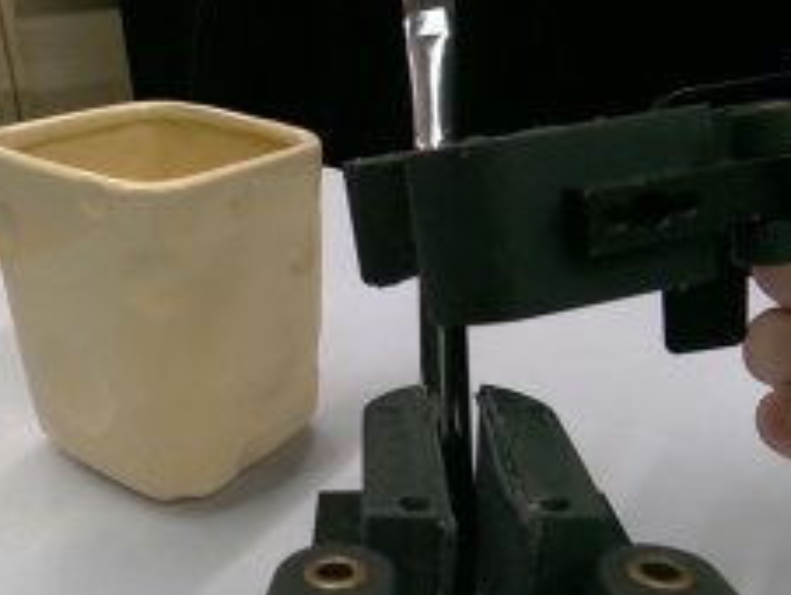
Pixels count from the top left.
Does the cup fit in 7 cm of space side to side? Reply YES or NO.
NO

How far back from the lens is the brush handle? Roughly is fine.
The camera is 10 cm from the brush handle.

longest dimension the cup
Roughly is fine.
around 14 cm

